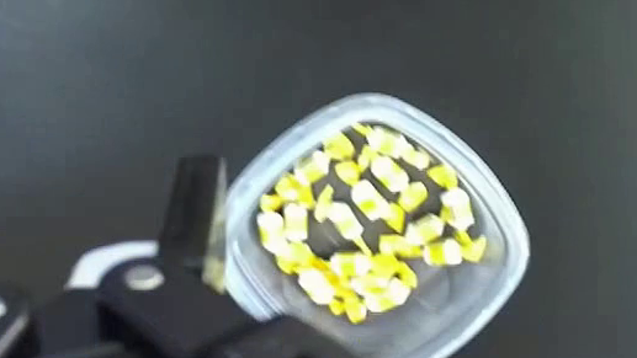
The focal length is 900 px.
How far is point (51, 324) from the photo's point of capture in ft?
0.378

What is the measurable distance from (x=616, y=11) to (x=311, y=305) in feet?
0.908

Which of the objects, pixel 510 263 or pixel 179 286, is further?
pixel 510 263

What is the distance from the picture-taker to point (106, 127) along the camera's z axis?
23.38 inches

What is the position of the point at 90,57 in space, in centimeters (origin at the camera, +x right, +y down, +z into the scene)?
(-14.8, -7.9, 57.8)

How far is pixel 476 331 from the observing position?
0.639 meters

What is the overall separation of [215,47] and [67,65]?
3.84 inches

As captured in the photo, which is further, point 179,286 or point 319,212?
point 319,212

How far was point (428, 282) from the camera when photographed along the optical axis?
2.025ft

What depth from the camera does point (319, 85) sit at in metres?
0.581

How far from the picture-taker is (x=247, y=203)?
58.3 centimetres

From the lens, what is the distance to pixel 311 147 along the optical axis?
56.6 centimetres

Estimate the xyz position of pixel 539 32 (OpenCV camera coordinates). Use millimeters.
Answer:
(139, -93, 566)

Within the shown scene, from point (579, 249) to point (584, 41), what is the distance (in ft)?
0.468

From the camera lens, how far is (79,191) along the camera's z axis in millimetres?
610

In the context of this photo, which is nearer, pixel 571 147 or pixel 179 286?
pixel 179 286

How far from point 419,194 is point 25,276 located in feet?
0.913

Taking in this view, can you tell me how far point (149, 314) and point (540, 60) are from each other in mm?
498

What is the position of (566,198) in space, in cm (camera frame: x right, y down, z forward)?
(16.4, 1.2, 60.3)

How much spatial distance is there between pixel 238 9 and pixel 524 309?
0.931 ft

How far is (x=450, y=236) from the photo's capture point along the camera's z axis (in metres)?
0.605
